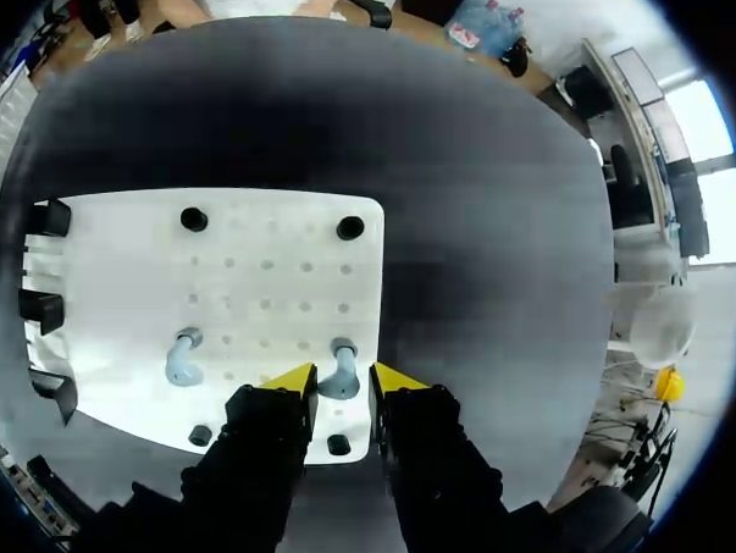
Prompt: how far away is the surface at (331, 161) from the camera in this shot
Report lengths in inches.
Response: 5.4 inches

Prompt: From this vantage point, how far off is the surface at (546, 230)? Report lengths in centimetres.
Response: 19.1 centimetres

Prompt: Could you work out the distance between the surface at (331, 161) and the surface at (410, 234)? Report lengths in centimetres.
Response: 6.3 centimetres

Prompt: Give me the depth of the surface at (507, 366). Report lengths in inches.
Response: 6.8 inches

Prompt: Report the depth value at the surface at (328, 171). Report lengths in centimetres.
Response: 13.8 centimetres

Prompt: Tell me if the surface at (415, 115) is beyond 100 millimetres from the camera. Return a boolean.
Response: True

